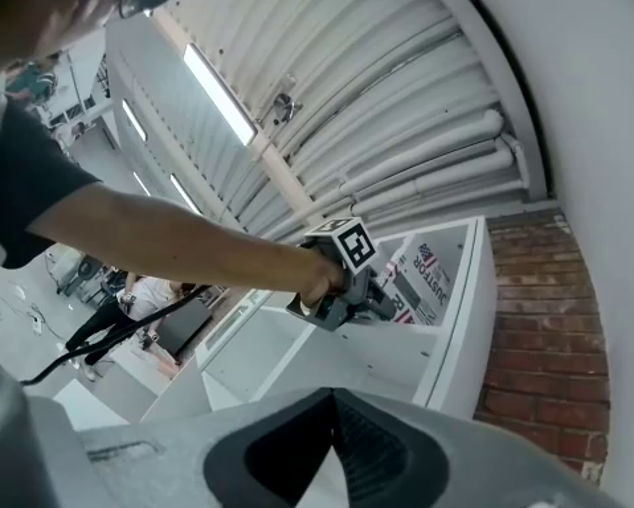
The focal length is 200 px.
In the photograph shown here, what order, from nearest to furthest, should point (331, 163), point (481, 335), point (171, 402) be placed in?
1. point (481, 335)
2. point (171, 402)
3. point (331, 163)

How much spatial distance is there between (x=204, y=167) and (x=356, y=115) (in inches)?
123.99

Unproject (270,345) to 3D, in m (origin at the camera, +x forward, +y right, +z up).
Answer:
(0.764, -0.198, -0.375)

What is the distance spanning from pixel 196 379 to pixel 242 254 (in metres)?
0.999

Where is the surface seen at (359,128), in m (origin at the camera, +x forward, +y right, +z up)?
(1.445, 0.310, 0.984)

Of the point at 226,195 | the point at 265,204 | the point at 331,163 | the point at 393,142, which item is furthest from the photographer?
the point at 226,195

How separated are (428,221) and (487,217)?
0.358 meters

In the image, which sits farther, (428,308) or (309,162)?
(309,162)

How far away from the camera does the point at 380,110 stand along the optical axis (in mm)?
1249

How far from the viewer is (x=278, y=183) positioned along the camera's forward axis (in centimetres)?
215.1

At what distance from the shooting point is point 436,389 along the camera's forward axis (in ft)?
0.544

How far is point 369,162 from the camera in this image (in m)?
1.557

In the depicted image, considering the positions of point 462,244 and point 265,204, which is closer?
point 462,244

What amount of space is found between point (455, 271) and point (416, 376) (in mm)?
298

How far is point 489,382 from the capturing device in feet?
1.020

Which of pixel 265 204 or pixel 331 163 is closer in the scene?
pixel 331 163

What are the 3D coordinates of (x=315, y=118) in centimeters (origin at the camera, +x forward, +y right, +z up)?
(159.5, -2.7, 116.9)

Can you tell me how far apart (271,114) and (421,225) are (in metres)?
1.746

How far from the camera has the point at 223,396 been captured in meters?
0.476

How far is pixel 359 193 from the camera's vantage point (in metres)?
1.361

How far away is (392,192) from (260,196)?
2.260 metres

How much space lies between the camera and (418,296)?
0.396m

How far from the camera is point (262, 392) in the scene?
0.322 metres
